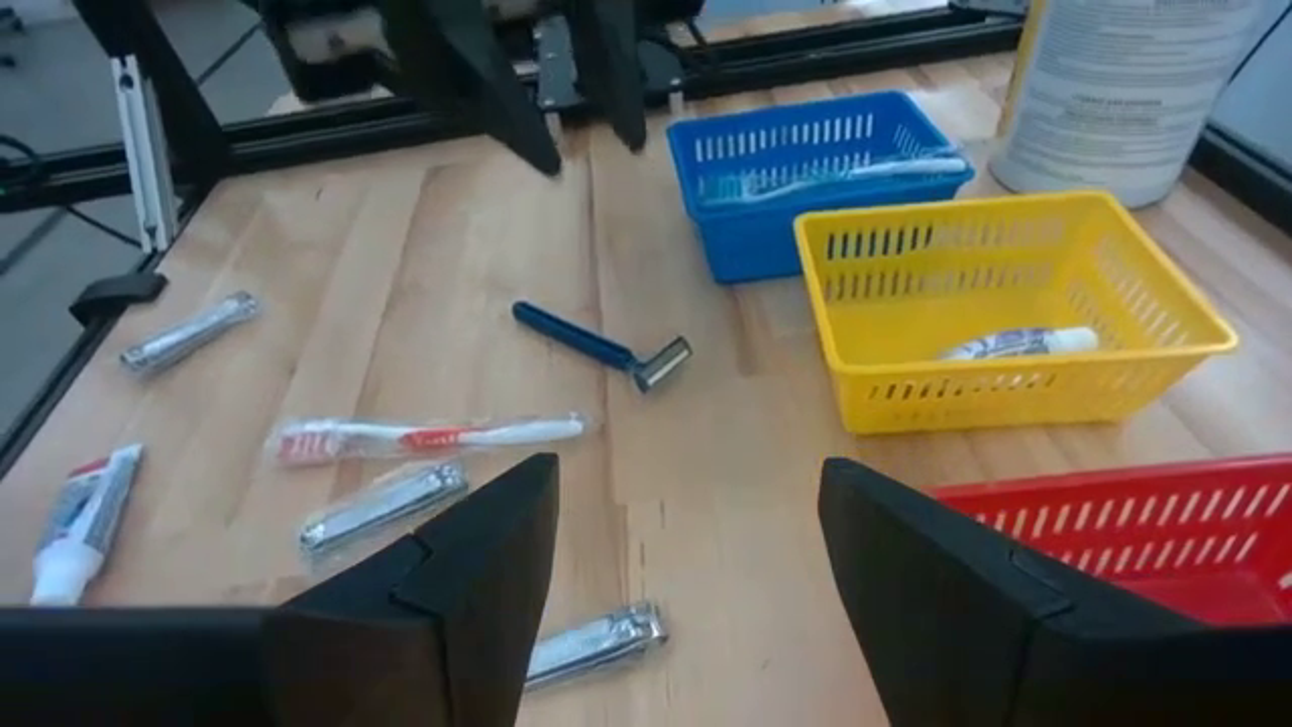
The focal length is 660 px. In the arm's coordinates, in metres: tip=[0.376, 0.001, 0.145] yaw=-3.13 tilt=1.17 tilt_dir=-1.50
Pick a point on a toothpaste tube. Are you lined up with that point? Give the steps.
Toothpaste tube: pixel (73, 548)
Where the gripper would land if lowered vertically: below the picture
Offset right in the picture ≈ -0.287 m
Offset up in the picture ≈ 0.089 m
Picture right, in the arm's axes = (cos(yaw), sin(yaw)) = (cos(-3.13), sin(-3.13)) = (-1.000, -0.012)
Picture up, in the arm's axes = (-sin(yaw), cos(yaw)) = (0.012, -1.000)
Move = offset right · picture right + offset up · picture up = -0.287 · (-1.000, -0.012) + 0.089 · (0.012, -1.000) = (0.288, -0.086) m
New position = tip + move = (0.376, 0.001) + (0.288, -0.086) = (0.664, -0.085) m
Distance to move = √(0.288² + (-0.086)²) = 0.301 m
Lined up (within 0.02 m)? 0.301 ≥ 0.02, so no
